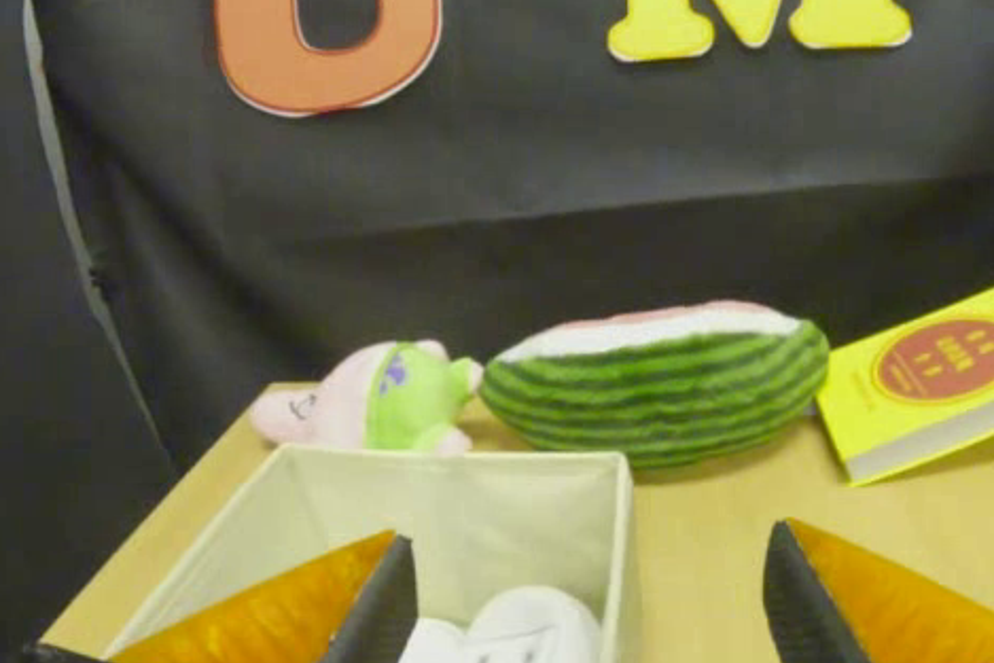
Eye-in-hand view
[request] Suppose the robot wants the yellow book to leave its view as fast as possible. Should it rotate the camera right or left? Return JSON.
[reply] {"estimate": "left"}
[request] Cutting the print down the middle and keeping only the left piece, would you still have most of the yellow book? Return JSON.
[reply] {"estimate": "no"}
